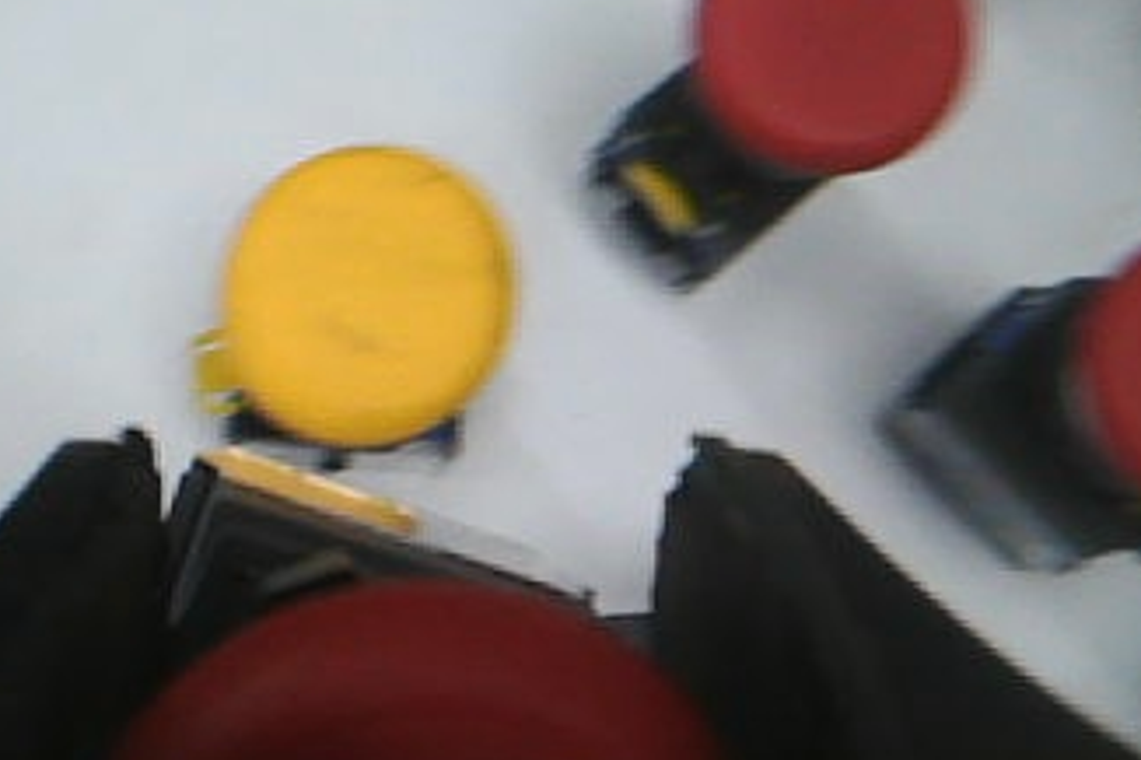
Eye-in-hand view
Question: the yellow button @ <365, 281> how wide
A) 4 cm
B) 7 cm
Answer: A)

